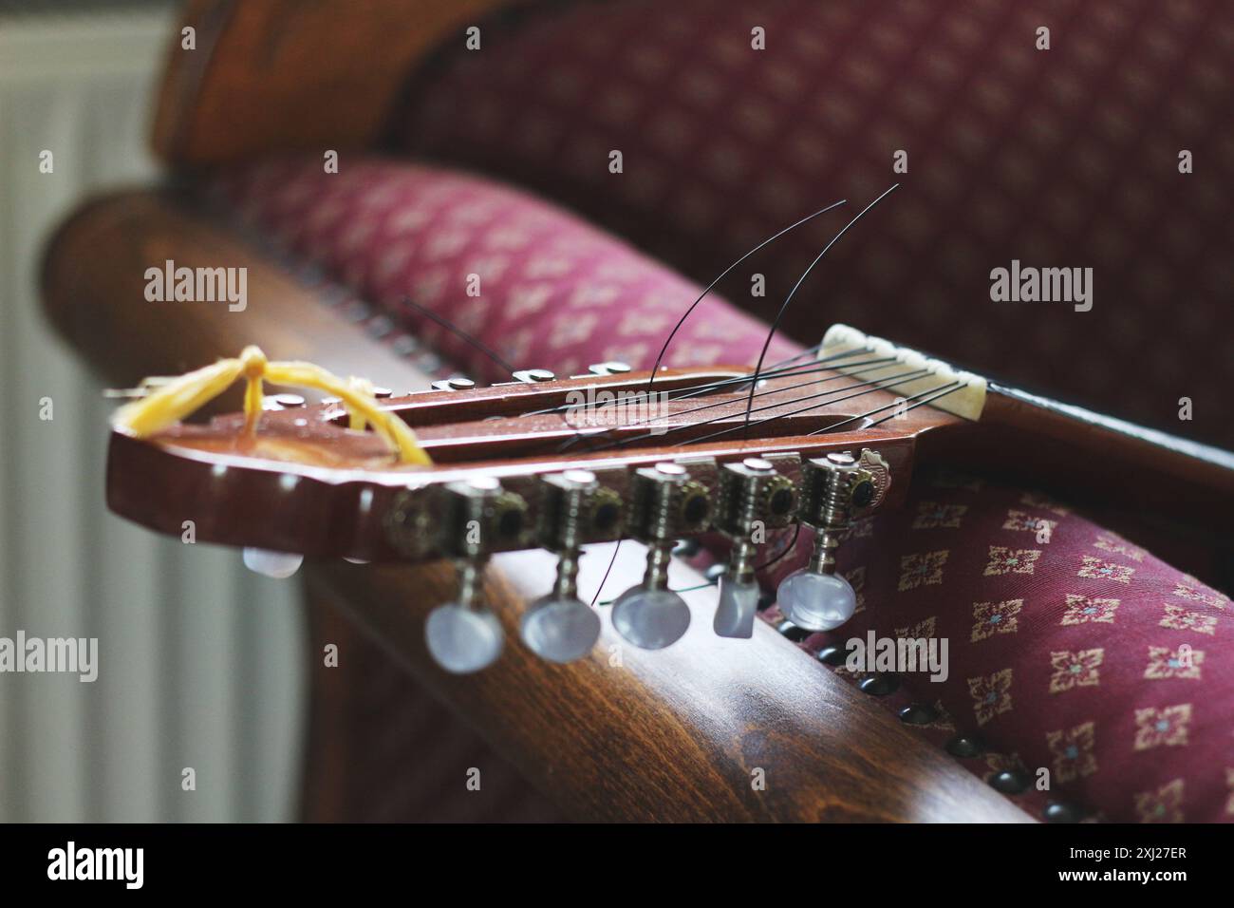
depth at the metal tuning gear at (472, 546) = 359 mm
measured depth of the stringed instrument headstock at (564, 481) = 366 mm
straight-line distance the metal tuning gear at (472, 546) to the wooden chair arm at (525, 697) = 114 mm
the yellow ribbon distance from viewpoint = 381 mm
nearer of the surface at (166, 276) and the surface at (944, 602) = The surface at (944, 602)
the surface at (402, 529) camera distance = 356 mm
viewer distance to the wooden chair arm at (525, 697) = 466 mm
